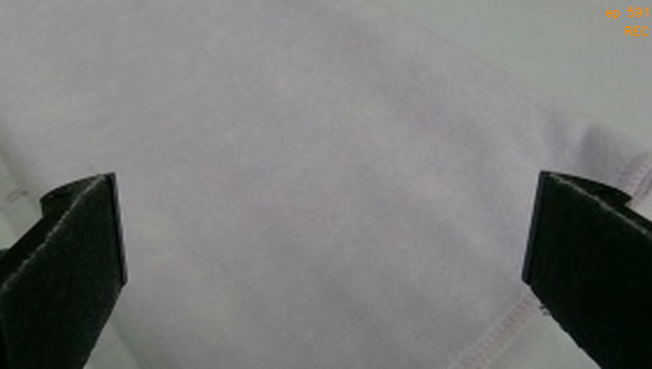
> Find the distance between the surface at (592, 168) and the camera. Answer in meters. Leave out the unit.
0.214
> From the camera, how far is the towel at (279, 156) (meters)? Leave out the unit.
0.212
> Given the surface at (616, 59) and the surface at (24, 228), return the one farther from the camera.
surface at (616, 59)
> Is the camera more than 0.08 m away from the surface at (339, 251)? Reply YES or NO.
YES
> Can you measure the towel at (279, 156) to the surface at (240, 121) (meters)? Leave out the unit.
0.028
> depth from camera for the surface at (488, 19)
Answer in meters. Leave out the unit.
0.273
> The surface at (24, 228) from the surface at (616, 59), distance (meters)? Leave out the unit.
0.277
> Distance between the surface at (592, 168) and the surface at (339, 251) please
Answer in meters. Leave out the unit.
0.110
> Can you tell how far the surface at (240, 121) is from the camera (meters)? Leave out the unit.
0.224
